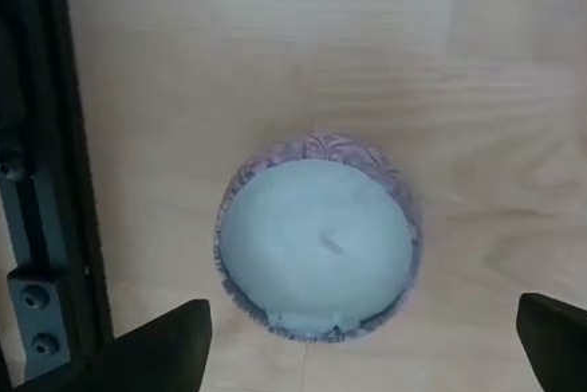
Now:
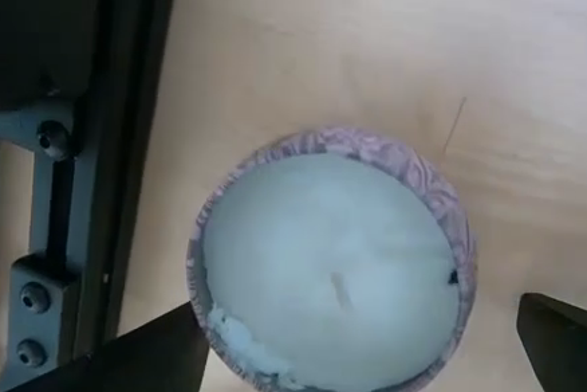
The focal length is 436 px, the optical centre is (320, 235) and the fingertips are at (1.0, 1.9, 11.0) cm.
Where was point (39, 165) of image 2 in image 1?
[3, 189]
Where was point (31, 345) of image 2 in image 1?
[43, 338]
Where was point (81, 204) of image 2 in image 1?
[48, 214]
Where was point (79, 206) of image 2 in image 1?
[48, 216]
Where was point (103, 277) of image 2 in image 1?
[85, 269]
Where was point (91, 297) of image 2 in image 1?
[80, 288]
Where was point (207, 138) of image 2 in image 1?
[135, 134]
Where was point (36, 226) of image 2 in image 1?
[16, 239]
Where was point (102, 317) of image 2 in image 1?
[94, 301]
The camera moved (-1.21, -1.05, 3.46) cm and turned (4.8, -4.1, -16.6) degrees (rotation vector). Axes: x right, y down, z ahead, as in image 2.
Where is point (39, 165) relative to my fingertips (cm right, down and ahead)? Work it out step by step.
Match in image 1: (3, 189)
Lens distortion: small
Corrected for the turn = (3, 189) rotated by (-4.8, 4.1, 16.6) degrees = (71, 147)
Parallax in x = 71 - 39 = 32 px
Pixels from centre = 71 - 320 = -249 px
Depth = (focal length * move right - pixels from centre * move ahead) / parallax = (436 * (-1.21) - (-249) * 3.46) / 32 = (-527.56 - (-861.54)) / 32 = 333.98 / 32 = 10.4 cm
Right of the camera = (x - centre x) * depth / focal length = (39 - 320) * 10.4 / 436 = -6.7 cm
Down from the camera = (y - centre y) * depth / focal length = (165 - 235) * 10.4 / 436 = -1.7 cm
Offset = (right, down, depth) - fingertips = (-6.7, -1.7, 10.4) - (1.0, 1.9, 11.0) = (-7.7, -3.6, -0.6) cm
Between the fingers? no
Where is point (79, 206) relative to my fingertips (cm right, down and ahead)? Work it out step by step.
Match in image 1: (48, 216)
Lens distortion: small
Corrected for the turn = (48, 216) rotated by (-4.8, 4.1, 16.6) degrees = (102, 183)
Parallax in x = 102 - 79 = 23 px
Pixels from centre = 102 - 320 = -218 px
Depth = (focal length * move right - pixels from centre * move ahead) / parallax = (436 * (-1.21) - (-218) * 3.46) / 23 = (-527.56 - (-754.28)) / 23 = 226.72 / 23 = 9.9 cm
Right of the camera = (x - centre x) * depth / focal length = (79 - 320) * 9.9 / 436 = -5.5 cm
Down from the camera = (y - centre y) * depth / focal length = (206 - 235) * 9.9 / 436 = -0.7 cm
Offset = (right, down, depth) - fingertips = (-5.5, -0.7, 9.9) - (1.0, 1.9, 11.0) = (-6.5, -2.6, -1.1) cm
Between the fingers? no
